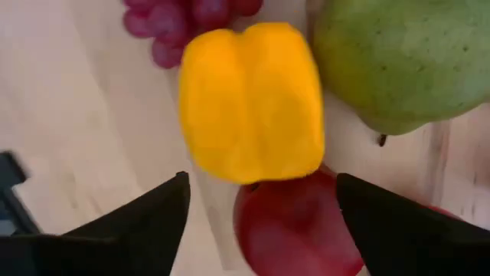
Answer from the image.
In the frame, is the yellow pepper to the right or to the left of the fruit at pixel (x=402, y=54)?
left
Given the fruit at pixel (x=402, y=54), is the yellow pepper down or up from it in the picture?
down
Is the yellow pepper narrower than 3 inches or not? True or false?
true
